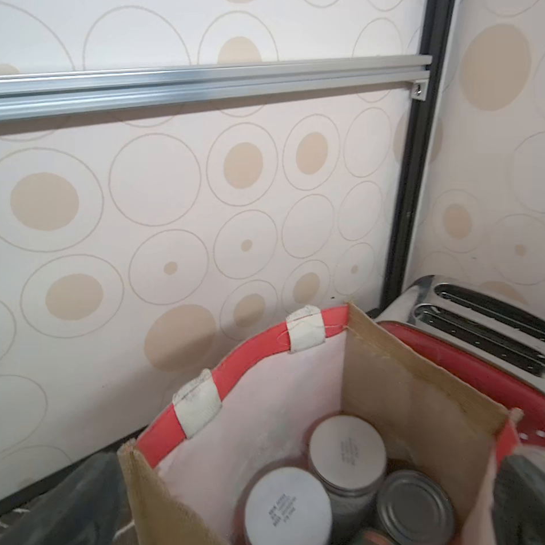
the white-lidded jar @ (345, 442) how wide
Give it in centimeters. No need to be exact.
7 cm
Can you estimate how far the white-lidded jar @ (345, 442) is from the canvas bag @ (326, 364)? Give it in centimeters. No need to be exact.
9 cm
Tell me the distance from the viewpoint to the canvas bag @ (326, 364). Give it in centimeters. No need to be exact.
42 cm
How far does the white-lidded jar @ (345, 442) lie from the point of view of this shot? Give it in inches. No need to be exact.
17 in
